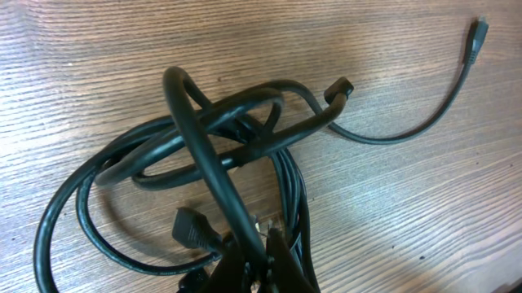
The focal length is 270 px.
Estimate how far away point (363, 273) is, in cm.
26.4
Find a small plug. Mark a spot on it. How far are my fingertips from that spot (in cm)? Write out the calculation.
Where the fingertips would meet: pixel (258, 240), depth ≈ 9.5 cm
Small plug: pixel (479, 25), depth ≈ 25.3 cm
Forward = object depth − fingertip depth = 25.3 − 9.5 = 15.8 cm
Right of the fingertips ≈ 21.1 cm
Down from the fingertips ≈ -15.1 cm
Straight-line distance = √(forward² + right² + down²) = √(15.8² + 21.1² + (-15.1)²) = 30.4 cm
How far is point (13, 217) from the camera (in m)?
0.145
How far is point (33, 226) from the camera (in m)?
0.149
